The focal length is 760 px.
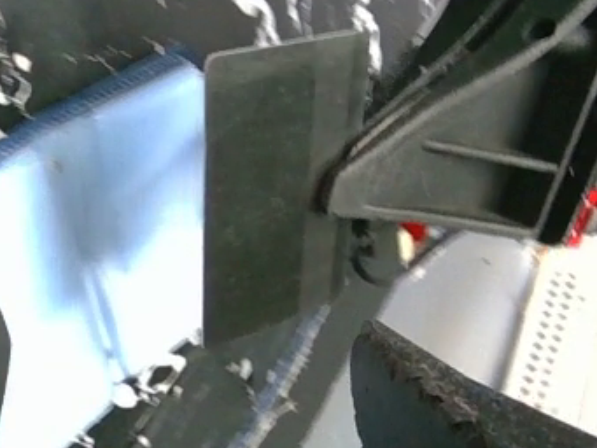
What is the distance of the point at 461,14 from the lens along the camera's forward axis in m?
0.248

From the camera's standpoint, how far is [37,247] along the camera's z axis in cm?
21.9

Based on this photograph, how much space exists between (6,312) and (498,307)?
2.128 feet

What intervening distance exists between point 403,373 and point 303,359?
30.0 cm

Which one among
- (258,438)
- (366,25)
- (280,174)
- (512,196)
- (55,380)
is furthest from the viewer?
(366,25)

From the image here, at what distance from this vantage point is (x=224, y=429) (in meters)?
0.348

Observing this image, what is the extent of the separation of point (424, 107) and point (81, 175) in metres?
0.106

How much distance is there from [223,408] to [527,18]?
0.209 m

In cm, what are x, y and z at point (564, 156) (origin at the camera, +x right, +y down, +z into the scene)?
(8.0, -2.1, 24.7)

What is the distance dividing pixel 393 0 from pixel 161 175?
254 millimetres

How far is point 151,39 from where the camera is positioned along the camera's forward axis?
0.267 metres

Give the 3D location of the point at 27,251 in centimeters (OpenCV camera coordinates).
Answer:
(-8.0, 0.8, 21.4)

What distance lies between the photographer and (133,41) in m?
0.259

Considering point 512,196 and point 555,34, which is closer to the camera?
point 555,34

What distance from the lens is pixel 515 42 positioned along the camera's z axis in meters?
0.234

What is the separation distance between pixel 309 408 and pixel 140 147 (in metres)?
0.222

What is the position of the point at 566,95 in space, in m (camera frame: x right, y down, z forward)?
(0.080, -0.039, 0.246)

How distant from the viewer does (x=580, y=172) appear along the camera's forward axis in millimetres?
249

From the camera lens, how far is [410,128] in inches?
8.81

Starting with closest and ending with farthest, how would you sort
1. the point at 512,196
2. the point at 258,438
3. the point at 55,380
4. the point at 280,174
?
the point at 280,174, the point at 55,380, the point at 512,196, the point at 258,438

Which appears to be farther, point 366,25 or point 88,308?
point 366,25

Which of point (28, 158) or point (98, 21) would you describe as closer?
point (28, 158)

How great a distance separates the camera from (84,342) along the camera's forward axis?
0.242 meters
